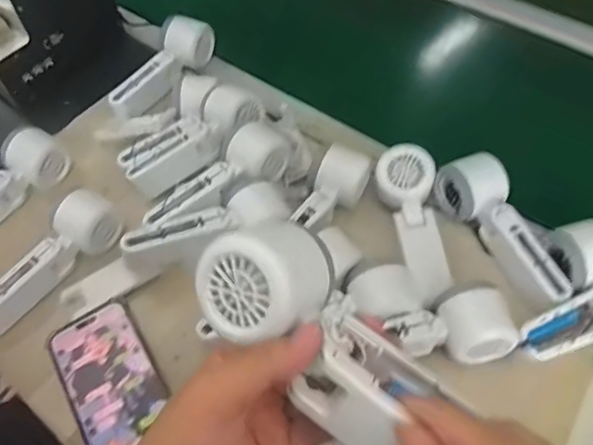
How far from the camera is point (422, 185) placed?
0.53 m

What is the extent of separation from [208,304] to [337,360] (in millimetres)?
71

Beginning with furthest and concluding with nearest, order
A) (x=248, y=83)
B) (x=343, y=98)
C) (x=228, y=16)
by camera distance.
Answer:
1. (x=343, y=98)
2. (x=228, y=16)
3. (x=248, y=83)

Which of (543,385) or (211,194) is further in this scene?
(211,194)

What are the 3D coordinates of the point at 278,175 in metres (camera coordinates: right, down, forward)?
(-0.020, -0.050, 0.566)

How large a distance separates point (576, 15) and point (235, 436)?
116.4cm

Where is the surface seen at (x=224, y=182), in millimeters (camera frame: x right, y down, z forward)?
(-73, -40, 535)

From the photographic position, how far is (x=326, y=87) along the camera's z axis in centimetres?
239.7

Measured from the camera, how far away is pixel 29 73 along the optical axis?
649 millimetres

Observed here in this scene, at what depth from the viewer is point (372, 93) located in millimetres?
2399

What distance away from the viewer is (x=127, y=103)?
2.107ft

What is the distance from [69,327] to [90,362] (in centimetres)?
4.2

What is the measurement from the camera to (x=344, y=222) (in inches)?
22.25

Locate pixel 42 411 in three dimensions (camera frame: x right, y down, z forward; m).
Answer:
(-0.228, 0.169, 0.466)

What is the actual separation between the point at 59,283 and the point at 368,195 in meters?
0.34

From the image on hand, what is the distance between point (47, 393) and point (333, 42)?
6.893 feet

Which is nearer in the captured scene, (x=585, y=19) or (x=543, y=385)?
(x=543, y=385)

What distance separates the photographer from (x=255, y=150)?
543 millimetres

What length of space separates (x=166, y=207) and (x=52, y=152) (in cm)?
16.8

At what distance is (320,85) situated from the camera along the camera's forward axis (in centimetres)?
238.7

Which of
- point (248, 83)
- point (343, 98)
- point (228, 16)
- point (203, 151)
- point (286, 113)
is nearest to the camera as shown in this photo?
point (203, 151)

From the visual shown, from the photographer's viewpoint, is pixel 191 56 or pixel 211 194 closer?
pixel 211 194

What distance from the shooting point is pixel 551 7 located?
1126mm
